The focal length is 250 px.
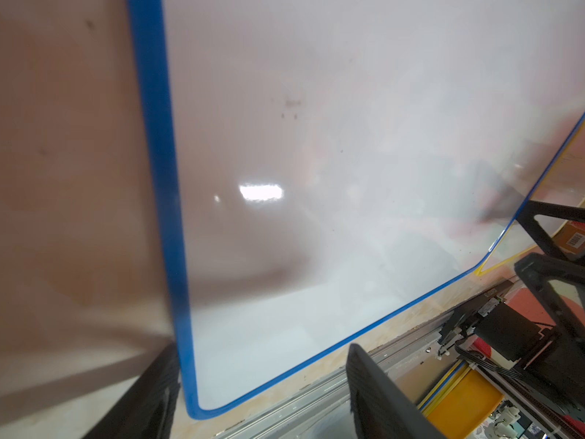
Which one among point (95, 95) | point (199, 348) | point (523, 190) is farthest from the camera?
point (523, 190)

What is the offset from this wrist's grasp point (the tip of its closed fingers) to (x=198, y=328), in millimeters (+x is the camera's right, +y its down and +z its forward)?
(-26, -9, -3)

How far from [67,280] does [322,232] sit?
81mm

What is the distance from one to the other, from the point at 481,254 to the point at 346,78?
27.0 centimetres

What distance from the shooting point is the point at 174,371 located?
8.6cm

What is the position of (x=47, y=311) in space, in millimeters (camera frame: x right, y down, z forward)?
(-64, 23, 57)

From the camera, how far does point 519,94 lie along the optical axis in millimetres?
124

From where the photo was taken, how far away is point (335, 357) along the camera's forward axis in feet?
0.64

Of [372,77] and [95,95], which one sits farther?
[372,77]

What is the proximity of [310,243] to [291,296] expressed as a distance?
0.096ft

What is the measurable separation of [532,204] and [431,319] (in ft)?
0.48

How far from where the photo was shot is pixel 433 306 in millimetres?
277

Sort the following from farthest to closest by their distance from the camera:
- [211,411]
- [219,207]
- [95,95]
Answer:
[211,411] > [219,207] > [95,95]

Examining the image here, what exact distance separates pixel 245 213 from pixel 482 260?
29.6 centimetres

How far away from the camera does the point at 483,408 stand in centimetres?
65.2

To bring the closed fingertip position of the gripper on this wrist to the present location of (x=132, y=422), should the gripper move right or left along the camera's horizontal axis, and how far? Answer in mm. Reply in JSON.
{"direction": "left", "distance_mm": 30}

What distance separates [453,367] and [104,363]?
0.83 metres

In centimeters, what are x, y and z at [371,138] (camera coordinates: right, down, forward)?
(2.6, -2.5, 8.5)

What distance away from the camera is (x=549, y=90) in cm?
13.8

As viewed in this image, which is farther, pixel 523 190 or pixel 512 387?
pixel 512 387

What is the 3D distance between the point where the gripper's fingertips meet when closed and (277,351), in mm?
46

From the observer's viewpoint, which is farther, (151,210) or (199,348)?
(199,348)

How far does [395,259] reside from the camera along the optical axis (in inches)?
5.85

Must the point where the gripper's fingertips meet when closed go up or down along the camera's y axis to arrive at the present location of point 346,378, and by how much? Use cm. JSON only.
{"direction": "down", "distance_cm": 9.1}

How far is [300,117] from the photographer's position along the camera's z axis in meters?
0.07

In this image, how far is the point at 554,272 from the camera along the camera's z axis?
0.17 m

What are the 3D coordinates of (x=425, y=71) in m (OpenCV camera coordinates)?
(0.042, -0.044, 0.082)
